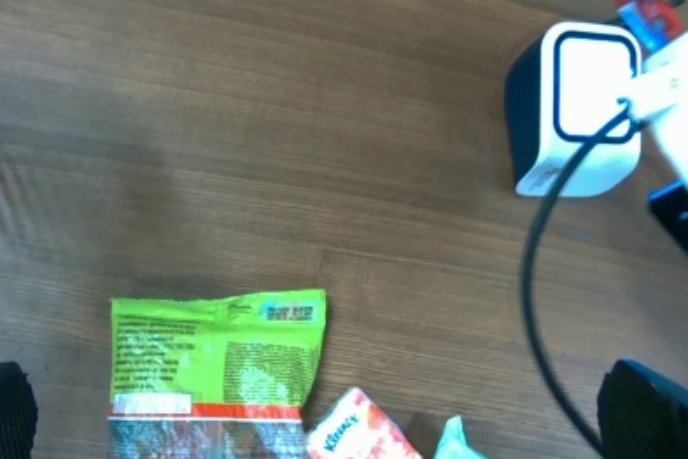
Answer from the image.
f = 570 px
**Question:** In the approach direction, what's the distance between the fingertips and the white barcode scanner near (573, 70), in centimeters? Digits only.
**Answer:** 35.6

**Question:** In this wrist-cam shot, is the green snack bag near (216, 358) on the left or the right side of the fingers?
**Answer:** left

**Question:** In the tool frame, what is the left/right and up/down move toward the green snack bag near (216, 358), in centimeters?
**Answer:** 6.6 to the left / 18.3 down

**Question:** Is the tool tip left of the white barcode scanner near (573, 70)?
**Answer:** Yes

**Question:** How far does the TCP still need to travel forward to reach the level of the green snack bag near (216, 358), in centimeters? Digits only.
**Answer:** 20.8

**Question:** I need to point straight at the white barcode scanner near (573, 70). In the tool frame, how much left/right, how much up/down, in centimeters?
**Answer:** 19.2 to the right / 3.4 down

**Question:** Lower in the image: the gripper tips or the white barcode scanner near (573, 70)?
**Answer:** The gripper tips

